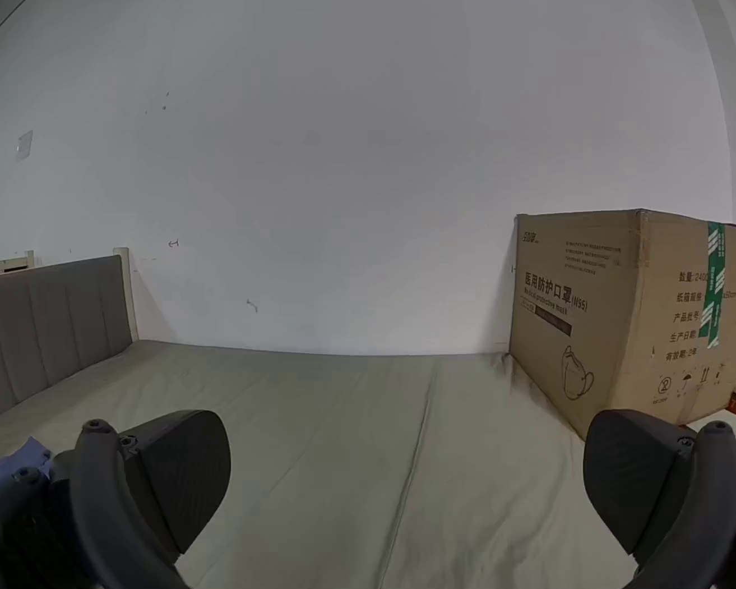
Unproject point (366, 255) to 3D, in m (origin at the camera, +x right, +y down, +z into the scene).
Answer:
(-0.006, -0.129, 1.050)

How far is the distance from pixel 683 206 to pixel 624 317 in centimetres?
107.6

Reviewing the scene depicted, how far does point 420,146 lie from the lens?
0.96m

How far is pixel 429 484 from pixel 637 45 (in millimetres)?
1749

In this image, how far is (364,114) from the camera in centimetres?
94.8

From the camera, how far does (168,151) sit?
1006 mm

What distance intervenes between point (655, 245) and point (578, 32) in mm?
1052

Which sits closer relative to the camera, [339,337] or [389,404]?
[389,404]

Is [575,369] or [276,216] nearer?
[575,369]

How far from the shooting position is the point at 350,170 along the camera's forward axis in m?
0.99

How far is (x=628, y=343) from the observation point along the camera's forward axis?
45.0 centimetres

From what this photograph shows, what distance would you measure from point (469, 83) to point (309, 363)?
1.09m

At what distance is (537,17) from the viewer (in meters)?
0.78

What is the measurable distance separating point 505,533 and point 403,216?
90.5 centimetres

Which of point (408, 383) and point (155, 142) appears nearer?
point (408, 383)

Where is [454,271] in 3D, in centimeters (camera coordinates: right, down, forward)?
(29.3, -7.5, 104.7)

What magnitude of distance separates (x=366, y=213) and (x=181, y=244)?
712mm

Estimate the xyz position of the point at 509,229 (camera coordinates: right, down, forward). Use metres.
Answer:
(0.486, -0.219, 1.003)

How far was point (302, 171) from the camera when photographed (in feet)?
3.29

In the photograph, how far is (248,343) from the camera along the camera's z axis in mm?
1138

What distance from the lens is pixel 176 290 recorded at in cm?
111.7
